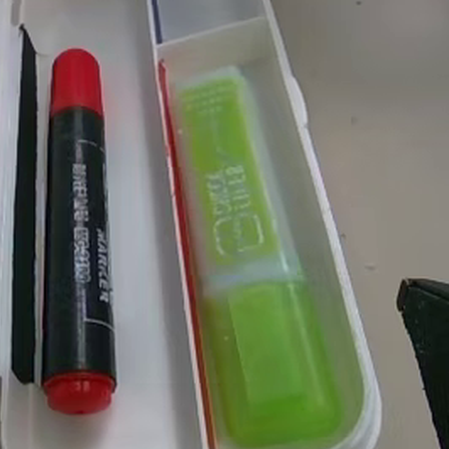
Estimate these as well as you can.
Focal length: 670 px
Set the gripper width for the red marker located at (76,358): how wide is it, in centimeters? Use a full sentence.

From the image, the width of the red marker located at (76,358) is estimated at 1.7 centimeters.

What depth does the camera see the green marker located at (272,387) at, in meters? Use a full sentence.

Measured from the camera, the green marker located at (272,387) is 0.149 meters away.

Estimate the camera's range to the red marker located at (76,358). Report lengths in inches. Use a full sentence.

From the lens, the red marker located at (76,358) is about 6.4 inches away.

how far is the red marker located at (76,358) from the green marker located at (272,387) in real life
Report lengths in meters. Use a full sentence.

A string stretched from the green marker located at (272,387) to the red marker located at (76,358) would measure 0.047 meters.

